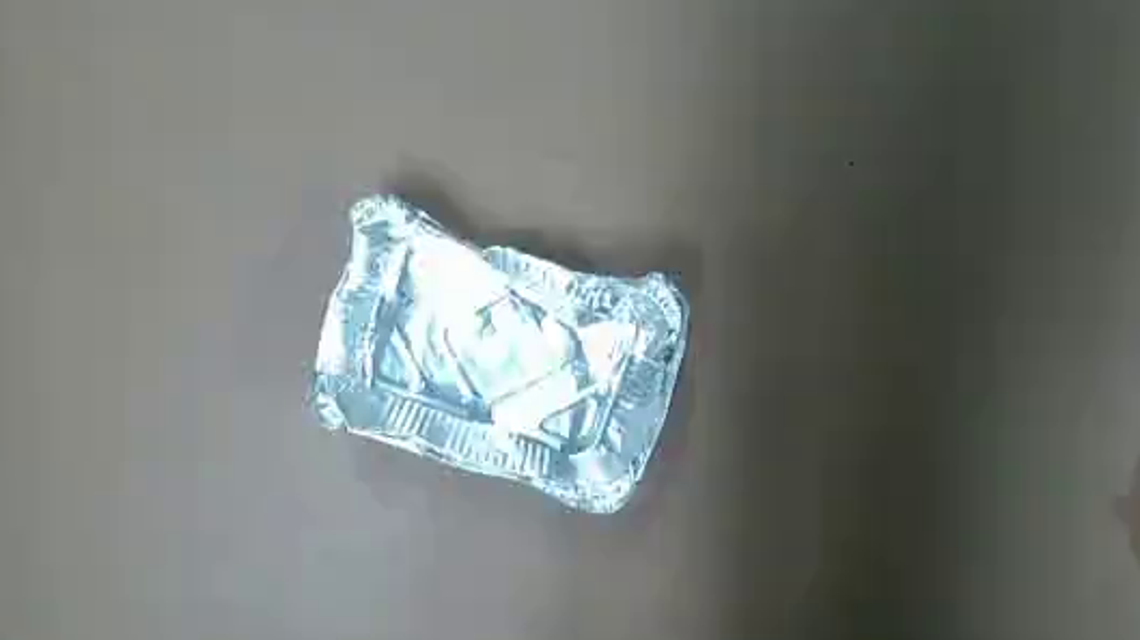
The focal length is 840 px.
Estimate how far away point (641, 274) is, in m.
0.564
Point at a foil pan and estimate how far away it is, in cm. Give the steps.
Location: (501, 354)
Edge pixels: (326, 306), (670, 406)
Size in the image = sqrt((670 - 326)**2 + (406 - 306)**2) = 358 px
True size ~ 23.4 cm
Distance = focal length * true size / size in the image = 840 * 23.4 / 358 = 54.9 cm
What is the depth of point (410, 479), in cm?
59.8
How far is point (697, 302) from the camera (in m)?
0.563
